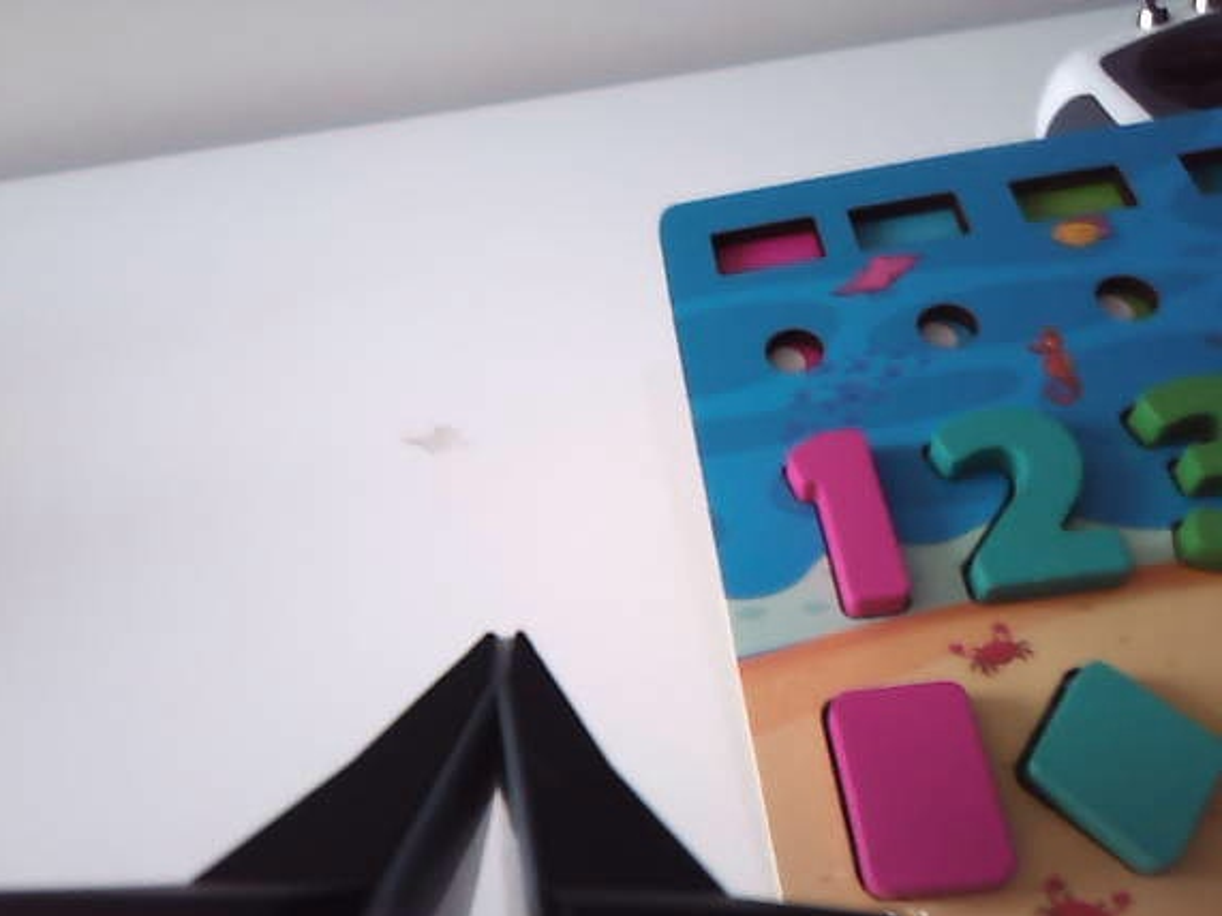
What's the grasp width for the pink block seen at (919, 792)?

Roughly 26 millimetres.

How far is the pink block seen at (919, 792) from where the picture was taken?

Roughly 175 millimetres.

